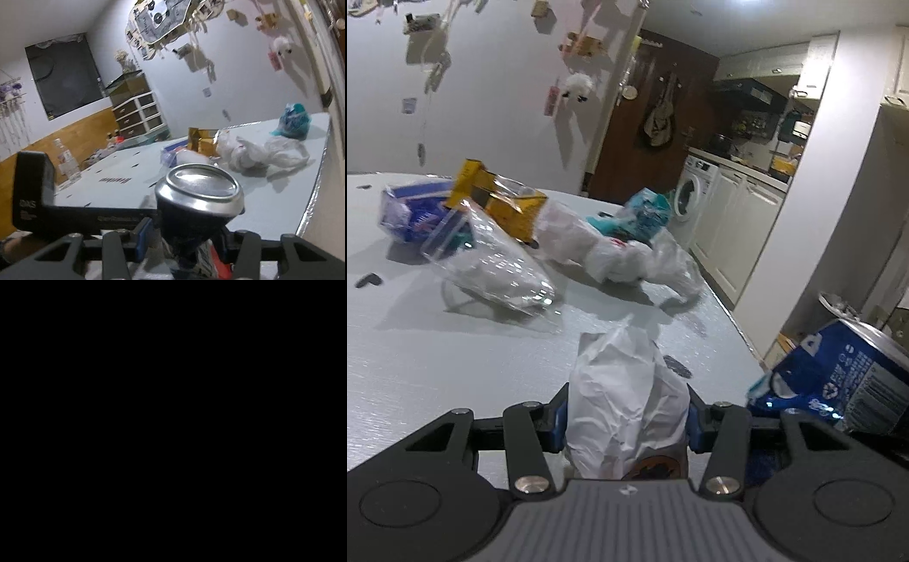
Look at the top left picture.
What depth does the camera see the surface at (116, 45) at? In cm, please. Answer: 178.8
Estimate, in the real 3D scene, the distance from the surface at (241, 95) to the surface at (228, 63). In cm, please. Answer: 20.4
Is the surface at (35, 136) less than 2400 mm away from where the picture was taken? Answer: yes
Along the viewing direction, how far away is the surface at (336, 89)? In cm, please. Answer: 136.3
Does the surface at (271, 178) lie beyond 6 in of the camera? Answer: yes
